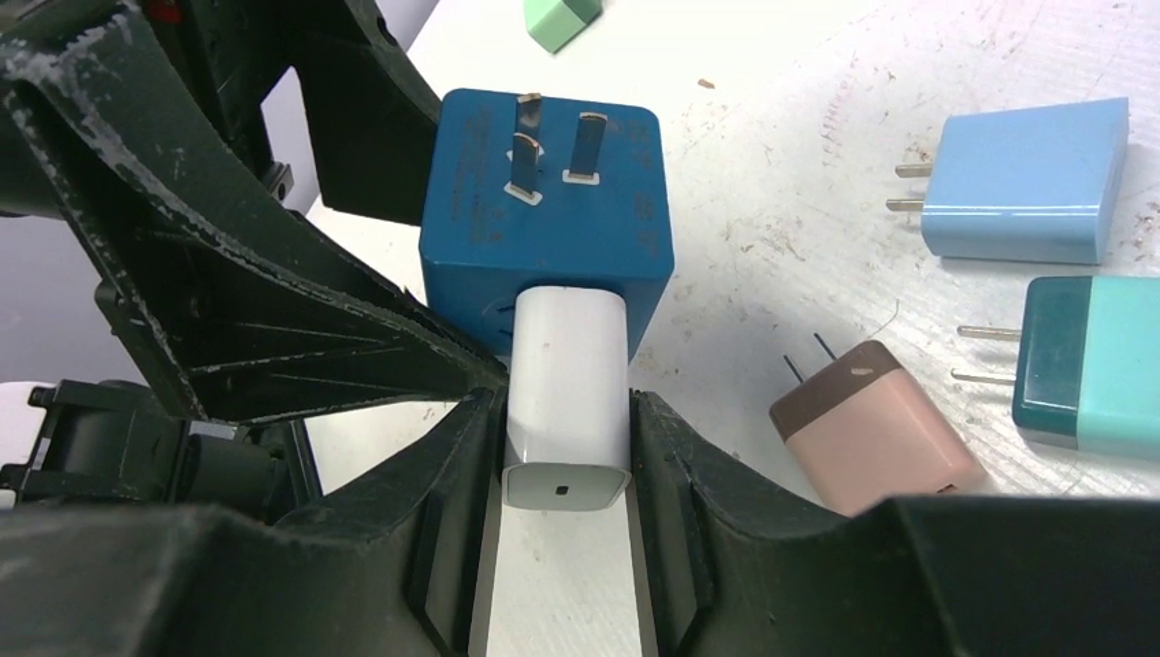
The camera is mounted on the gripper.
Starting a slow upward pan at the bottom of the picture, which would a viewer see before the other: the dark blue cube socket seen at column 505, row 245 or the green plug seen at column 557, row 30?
the dark blue cube socket

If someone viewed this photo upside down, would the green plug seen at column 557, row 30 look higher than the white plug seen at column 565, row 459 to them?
no

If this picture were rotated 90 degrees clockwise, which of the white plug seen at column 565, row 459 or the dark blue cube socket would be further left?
the white plug

